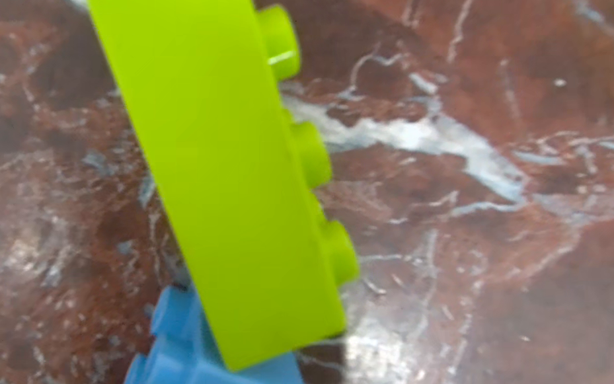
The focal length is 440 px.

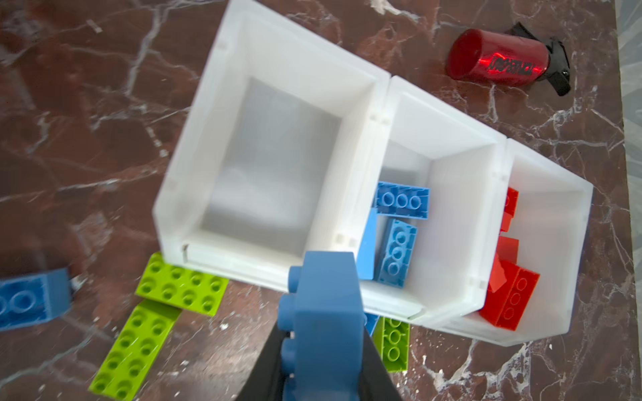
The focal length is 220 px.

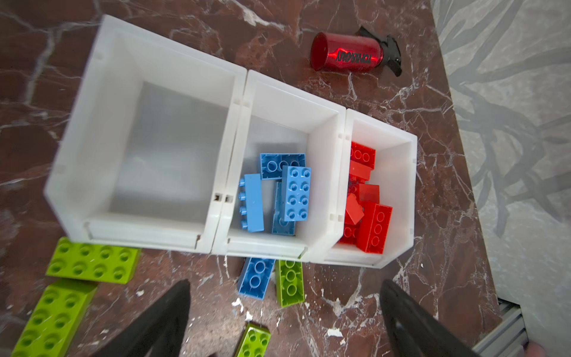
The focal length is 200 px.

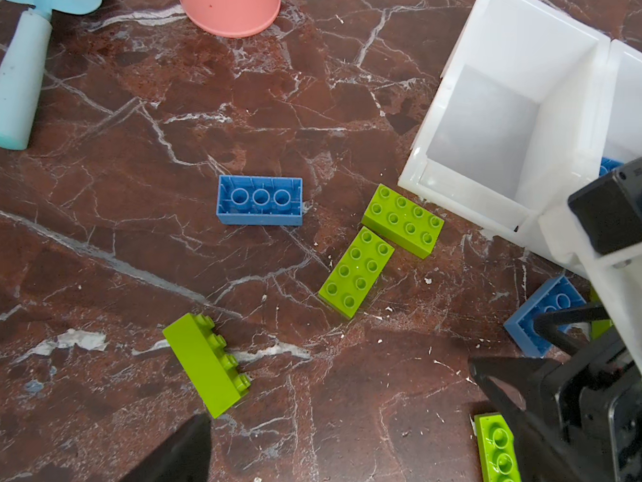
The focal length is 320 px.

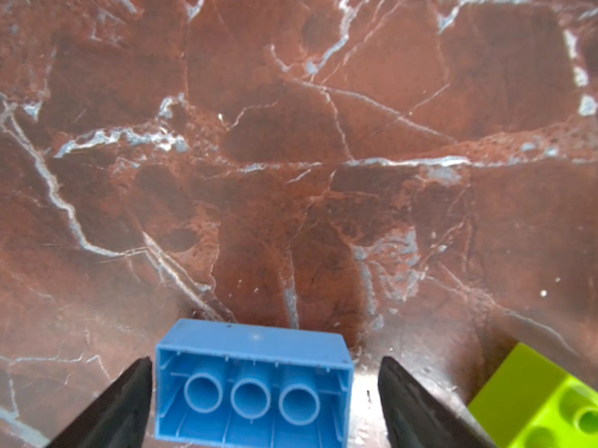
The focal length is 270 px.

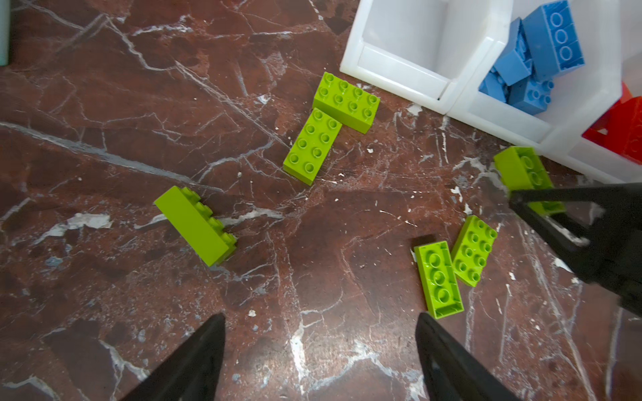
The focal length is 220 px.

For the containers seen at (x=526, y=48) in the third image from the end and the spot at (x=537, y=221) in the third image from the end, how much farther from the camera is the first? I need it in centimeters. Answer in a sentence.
Compared with the spot at (x=537, y=221) in the third image from the end, the containers seen at (x=526, y=48) in the third image from the end is farther from the lens by 4.9 cm.
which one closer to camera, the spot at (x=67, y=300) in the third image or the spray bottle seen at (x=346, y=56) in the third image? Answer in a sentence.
Out of the spot at (x=67, y=300) in the third image and the spray bottle seen at (x=346, y=56) in the third image, closest to the camera is the spot at (x=67, y=300) in the third image.
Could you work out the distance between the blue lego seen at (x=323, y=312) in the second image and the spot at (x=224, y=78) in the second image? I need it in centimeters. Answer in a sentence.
The spot at (x=224, y=78) in the second image lies at a distance from the blue lego seen at (x=323, y=312) in the second image of about 14.5 cm.
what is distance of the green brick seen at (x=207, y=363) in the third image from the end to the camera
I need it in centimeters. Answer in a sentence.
The green brick seen at (x=207, y=363) in the third image from the end is at a depth of 22.0 cm.
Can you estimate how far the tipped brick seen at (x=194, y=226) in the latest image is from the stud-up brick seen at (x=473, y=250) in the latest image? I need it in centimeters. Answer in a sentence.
The Euclidean distance from the stud-up brick seen at (x=473, y=250) in the latest image to the tipped brick seen at (x=194, y=226) in the latest image measures 26.6 cm.
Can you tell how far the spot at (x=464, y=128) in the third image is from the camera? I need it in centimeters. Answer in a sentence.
Seen from the camera, the spot at (x=464, y=128) in the third image lies at a depth of 49.0 cm.
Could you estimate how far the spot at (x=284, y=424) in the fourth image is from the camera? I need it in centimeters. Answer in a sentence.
The distance between the camera and the spot at (x=284, y=424) in the fourth image comes out to 23.8 cm.
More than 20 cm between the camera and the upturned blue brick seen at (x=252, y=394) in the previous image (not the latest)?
no
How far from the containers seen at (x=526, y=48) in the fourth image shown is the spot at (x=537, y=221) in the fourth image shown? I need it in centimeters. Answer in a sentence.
The distance from the spot at (x=537, y=221) in the fourth image shown to the containers seen at (x=526, y=48) in the fourth image shown is 16.4 cm.
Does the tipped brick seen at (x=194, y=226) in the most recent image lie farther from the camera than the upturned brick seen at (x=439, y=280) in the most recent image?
no
